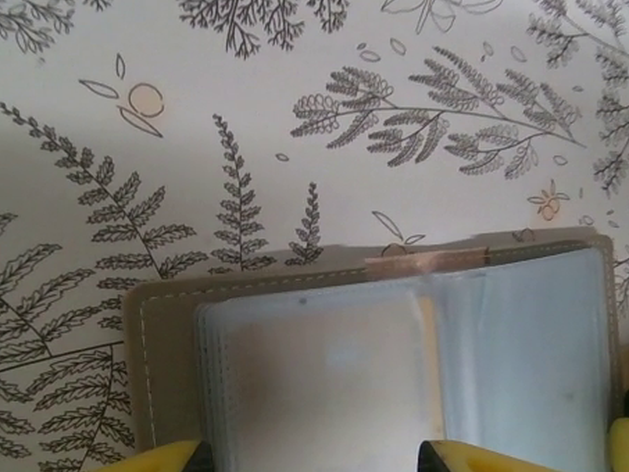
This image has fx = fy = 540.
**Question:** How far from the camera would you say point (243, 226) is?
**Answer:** 5.0 inches.

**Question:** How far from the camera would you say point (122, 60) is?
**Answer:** 4.6 inches.

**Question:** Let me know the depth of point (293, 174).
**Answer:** 5.3 inches.

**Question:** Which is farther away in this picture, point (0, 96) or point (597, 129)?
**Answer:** Point (597, 129).

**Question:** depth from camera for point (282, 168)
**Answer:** 5.2 inches.

